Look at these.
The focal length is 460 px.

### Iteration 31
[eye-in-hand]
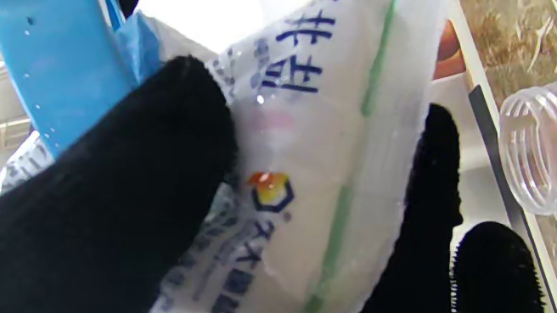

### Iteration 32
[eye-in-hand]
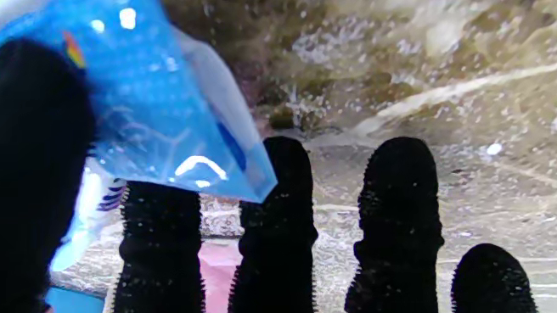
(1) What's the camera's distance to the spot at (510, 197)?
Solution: 147 mm
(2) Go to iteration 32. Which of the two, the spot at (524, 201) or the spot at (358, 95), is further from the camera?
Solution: the spot at (524, 201)
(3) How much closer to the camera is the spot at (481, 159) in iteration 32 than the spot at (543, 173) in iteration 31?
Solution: 43 mm
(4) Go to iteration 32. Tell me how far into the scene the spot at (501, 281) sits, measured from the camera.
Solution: 116 mm
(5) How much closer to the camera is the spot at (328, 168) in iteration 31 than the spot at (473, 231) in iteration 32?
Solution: 86 mm
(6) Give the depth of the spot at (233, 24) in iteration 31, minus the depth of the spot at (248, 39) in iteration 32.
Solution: 680 mm
